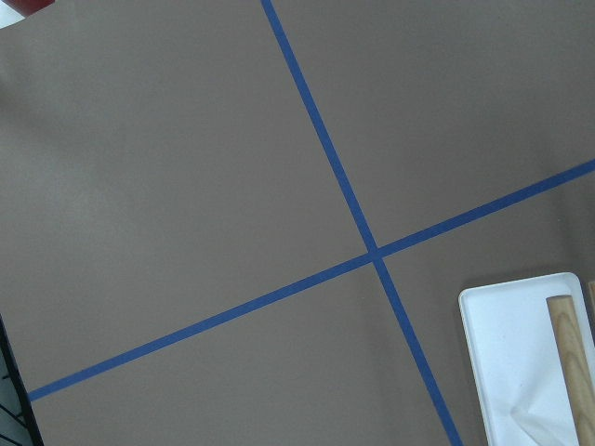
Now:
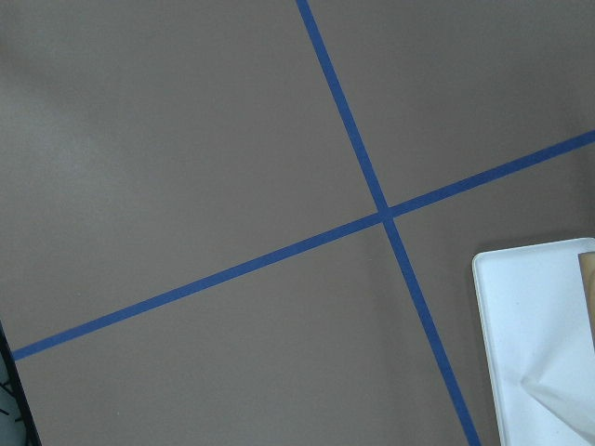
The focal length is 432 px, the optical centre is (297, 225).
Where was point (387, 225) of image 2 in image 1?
[377, 264]
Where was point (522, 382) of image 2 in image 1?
[511, 412]
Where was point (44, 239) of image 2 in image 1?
[57, 285]
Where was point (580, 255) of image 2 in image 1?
[548, 300]
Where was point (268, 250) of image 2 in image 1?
[266, 291]
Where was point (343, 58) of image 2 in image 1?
[331, 109]
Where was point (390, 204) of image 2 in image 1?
[379, 245]
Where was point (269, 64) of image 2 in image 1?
[262, 117]
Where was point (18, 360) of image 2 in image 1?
[34, 401]
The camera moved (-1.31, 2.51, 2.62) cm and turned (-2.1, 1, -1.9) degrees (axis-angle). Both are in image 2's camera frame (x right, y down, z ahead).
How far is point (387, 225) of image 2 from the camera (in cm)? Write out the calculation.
Match in image 1: (377, 264)
Lens distortion: small
Corrected for the turn = (377, 264) rotated by (2.1, -1, 1.9) degrees = (368, 250)
Shift in y = 250 - 225 = 25 px
Pixels from centre = 250 - 225 = 25 px
Depth = (focal length * move down - pixels from centre * move ahead) / shift = (432 * 2.51 - 25 * 2.62) / 25 = (1084.32 - 65.5) / 25 = 1018.82 / 25 = 40.8 cm
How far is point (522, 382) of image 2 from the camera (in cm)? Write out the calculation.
Match in image 1: (511, 412)
Lens distortion: small
Corrected for the turn = (511, 412) rotated by (2.1, -1, 1.9) degrees = (493, 399)
Shift in x = 493 - 522 = -29 px
Pixels from centre = 493 - 297 = 196 px
Depth = (focal length * move right - pixels from centre * move ahead) / shift = (432 * (-1.31) - 196 * 2.62) / (-29) = (-565.92 - 513.52) / (-29) = -1079.44 / (-29) = 37.2 cm
